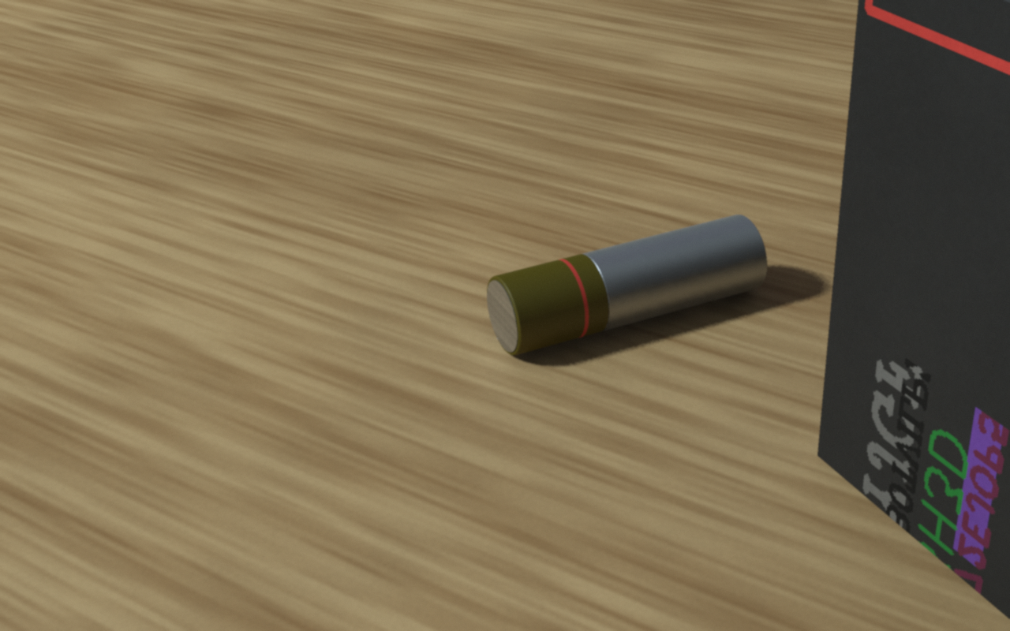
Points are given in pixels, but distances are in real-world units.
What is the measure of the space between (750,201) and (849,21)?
0.119 meters

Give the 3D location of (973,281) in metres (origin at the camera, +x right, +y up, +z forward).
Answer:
(0.058, 0.004, 0.172)

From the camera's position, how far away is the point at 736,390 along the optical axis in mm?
232

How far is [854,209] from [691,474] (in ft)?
0.161

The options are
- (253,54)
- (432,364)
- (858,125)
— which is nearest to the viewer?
(858,125)

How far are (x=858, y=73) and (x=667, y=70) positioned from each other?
0.182 m

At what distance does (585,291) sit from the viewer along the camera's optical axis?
0.240 metres

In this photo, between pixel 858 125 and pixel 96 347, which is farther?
pixel 96 347

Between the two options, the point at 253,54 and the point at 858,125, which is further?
the point at 253,54

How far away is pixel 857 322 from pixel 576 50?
0.646 feet

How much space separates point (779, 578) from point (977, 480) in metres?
0.030

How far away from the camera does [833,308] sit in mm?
200

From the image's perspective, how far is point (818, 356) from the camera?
0.240m

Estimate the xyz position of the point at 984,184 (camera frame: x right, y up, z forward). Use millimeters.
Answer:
(57, 16, 165)

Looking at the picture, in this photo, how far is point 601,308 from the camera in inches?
9.49

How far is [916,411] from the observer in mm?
189

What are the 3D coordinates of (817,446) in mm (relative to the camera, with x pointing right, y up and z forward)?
(49, -20, 218)

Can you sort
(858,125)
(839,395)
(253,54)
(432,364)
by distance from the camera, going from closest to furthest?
(858,125)
(839,395)
(432,364)
(253,54)

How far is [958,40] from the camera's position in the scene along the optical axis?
16.3 centimetres

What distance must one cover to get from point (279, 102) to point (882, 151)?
0.670 feet

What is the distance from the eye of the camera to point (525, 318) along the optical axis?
0.236 meters

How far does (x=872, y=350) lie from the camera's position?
0.637 ft

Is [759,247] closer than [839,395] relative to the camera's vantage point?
No
